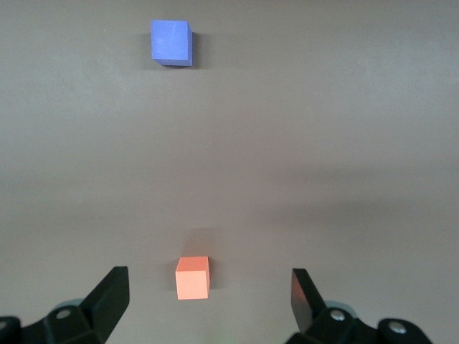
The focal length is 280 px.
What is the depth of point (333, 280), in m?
0.610
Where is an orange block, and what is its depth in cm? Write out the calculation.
Position in the image: (191, 277)
Edges: (191, 256), (193, 299)
Apparent size = √((193 − 191)² + (299 − 256)²) = 43 px
Physical size ≈ 8.4 cm
Distance from the camera = focal length × physical size ÷ apparent size = 280 × 8.4 ÷ 43 = 54.7 cm
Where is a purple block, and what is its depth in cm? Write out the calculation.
Position in the image: (171, 42)
Edges: (171, 20), (171, 65)
Apparent size = 65 − 20 = 45 px
Physical size ≈ 7.0 cm
Distance from the camera = focal length × physical size ÷ apparent size = 280 × 7.0 ÷ 45 = 43.6 cm
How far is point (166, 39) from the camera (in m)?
0.448
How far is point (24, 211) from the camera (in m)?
0.566
